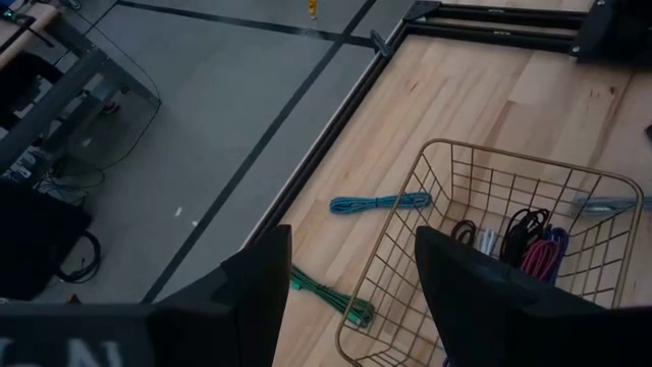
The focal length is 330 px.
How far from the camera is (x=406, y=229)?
19.98 inches

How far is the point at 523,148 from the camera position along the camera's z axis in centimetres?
50.0

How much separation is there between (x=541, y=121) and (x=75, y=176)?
307.9cm

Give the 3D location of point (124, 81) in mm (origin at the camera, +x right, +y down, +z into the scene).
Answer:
(-1509, -782, 2424)

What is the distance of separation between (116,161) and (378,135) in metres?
2.48

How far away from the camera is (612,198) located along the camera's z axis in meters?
0.42

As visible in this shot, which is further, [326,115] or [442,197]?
[326,115]

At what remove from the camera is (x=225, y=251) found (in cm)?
167.4

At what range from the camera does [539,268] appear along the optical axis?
397mm

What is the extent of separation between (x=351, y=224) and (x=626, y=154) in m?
0.39

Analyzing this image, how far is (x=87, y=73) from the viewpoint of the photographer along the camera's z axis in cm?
223.8

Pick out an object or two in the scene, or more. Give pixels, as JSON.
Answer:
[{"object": "green cable", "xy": [326, 294]}]

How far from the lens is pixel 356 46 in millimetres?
2036

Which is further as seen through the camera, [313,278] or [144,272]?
[144,272]

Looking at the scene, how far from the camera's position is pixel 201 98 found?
2409 mm

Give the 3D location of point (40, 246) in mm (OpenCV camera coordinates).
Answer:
(-1760, 365, 1993)

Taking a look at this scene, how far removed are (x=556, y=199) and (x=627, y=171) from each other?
91 millimetres

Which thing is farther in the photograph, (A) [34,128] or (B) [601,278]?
(A) [34,128]
